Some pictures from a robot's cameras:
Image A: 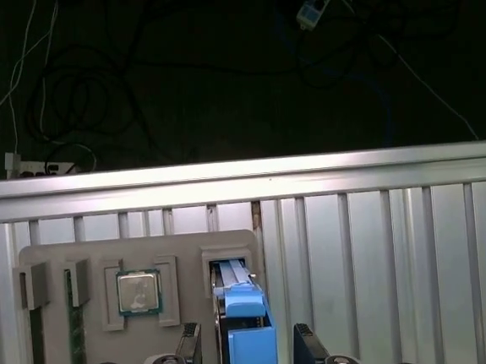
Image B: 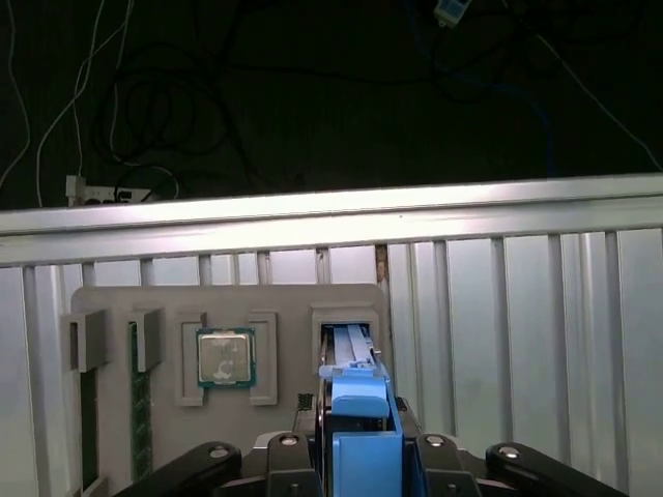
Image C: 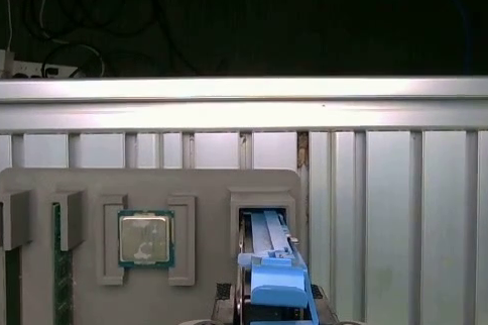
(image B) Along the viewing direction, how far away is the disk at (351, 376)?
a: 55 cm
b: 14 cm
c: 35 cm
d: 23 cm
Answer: b
